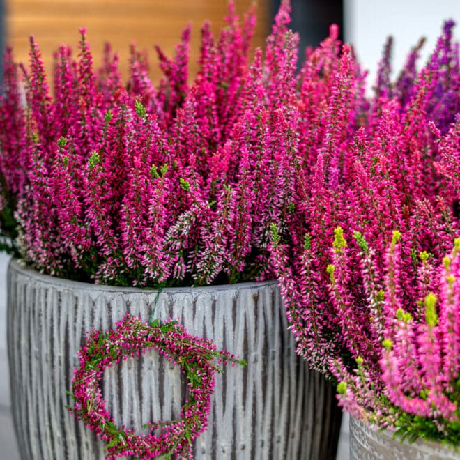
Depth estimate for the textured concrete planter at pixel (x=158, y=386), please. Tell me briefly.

Depth: 94.5cm.

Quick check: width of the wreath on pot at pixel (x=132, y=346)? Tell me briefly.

About 18.6cm, judging by the image.

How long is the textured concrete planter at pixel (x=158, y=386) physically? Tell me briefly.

35.6cm or so.

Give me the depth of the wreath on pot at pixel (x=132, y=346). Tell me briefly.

Roughly 93.5cm from the viewpoint.

